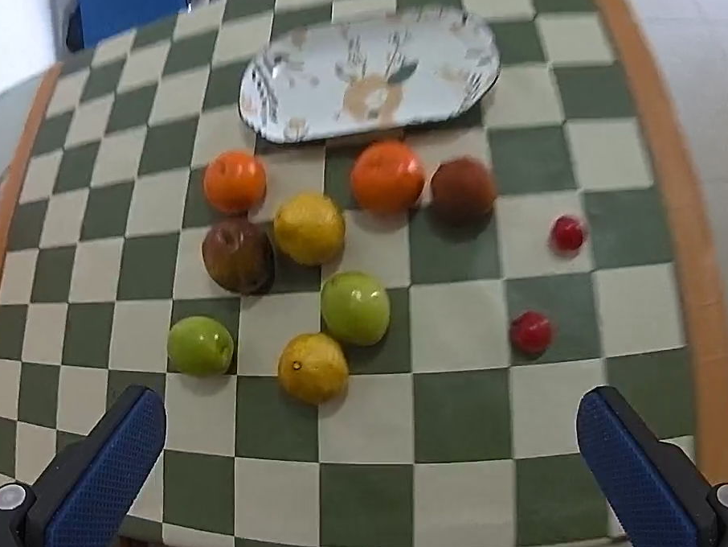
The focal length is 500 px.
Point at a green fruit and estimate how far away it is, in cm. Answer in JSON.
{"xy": [354, 298], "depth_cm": 38.2}
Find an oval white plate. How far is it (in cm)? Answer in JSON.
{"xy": [416, 65], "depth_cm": 49.8}
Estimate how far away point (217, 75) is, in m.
0.571
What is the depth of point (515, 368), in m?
0.381
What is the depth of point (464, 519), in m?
0.347
